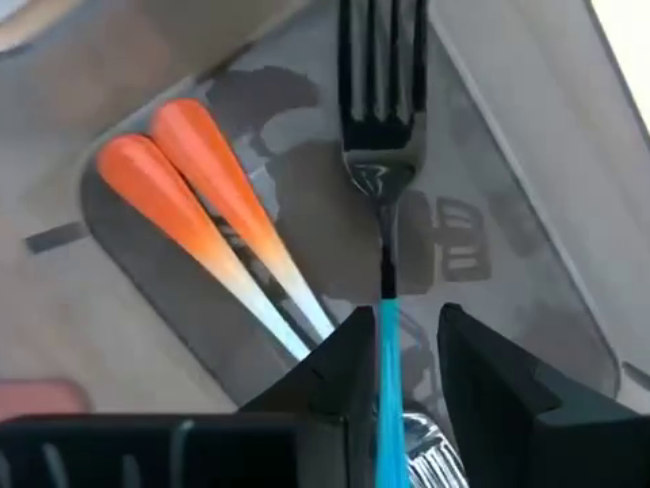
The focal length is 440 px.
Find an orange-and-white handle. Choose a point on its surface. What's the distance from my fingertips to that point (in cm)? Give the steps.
Where the fingertips would meet: pixel (411, 320), depth: about 10.9 cm
Orange-and-white handle: pixel (184, 130), depth: about 12.5 cm
Ahead = object depth - fingertip depth = 12.5 - 10.9 = 1.6 cm
Right of the fingertips: about -6.3 cm
Down from the fingertips: about -5.1 cm
Distance = sqrt(ahead^2 + right^2 + down^2) = sqrt(1.6^2 + (-6.3)^2 + (-5.1)^2) = 8.3 cm
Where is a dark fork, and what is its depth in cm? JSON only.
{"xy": [382, 130], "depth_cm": 12.3}
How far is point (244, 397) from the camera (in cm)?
15.4
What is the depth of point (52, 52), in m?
0.125
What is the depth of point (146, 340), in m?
0.146
